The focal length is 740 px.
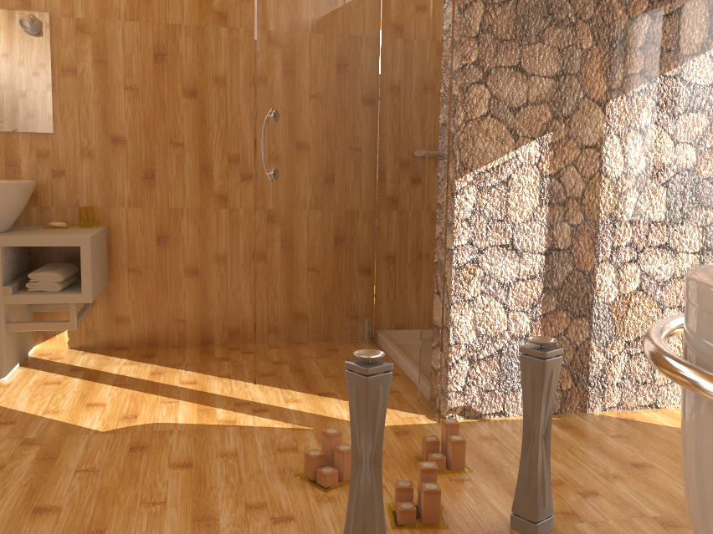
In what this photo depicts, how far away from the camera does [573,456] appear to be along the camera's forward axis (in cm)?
227

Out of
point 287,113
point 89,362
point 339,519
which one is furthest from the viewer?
point 89,362

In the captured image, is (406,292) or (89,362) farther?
(406,292)

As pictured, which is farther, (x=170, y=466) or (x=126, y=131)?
(x=126, y=131)

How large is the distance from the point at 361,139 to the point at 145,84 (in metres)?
1.01

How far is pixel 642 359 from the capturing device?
267 cm

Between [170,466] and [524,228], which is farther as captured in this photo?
[524,228]

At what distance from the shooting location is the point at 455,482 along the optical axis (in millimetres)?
2076

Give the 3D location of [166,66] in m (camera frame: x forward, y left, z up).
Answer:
(3.40, 0.86, 0.91)

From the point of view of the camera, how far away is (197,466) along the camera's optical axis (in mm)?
2166

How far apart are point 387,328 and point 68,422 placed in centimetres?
170

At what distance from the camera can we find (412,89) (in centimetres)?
363

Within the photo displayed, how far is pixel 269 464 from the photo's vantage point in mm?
2190

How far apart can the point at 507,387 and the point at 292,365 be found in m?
0.95

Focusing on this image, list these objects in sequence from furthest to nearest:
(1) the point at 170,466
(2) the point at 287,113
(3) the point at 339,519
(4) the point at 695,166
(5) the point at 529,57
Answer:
(2) the point at 287,113 → (4) the point at 695,166 → (5) the point at 529,57 → (1) the point at 170,466 → (3) the point at 339,519

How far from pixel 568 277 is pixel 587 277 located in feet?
0.23

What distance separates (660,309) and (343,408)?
1.20 m

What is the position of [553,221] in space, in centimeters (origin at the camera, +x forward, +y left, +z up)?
(253, -68, 16)

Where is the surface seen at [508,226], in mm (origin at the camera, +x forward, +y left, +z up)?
(2497, -515, 139)

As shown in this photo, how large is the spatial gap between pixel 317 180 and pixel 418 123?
0.77 metres

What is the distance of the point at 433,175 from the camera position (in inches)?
102

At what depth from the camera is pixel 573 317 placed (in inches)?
102

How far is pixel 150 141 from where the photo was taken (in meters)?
3.43
